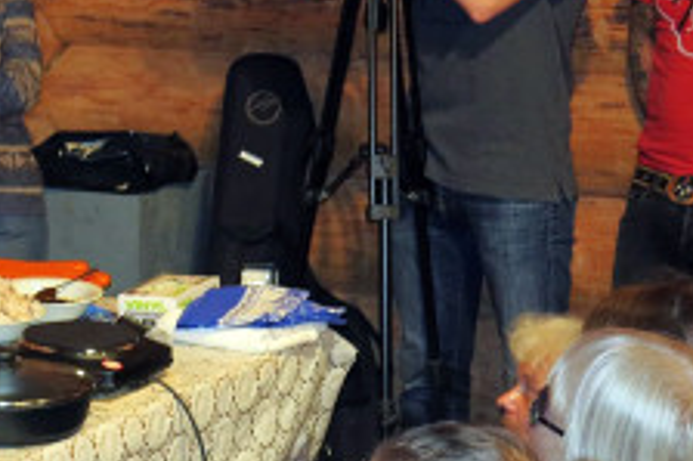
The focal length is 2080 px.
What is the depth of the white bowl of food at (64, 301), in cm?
397.1
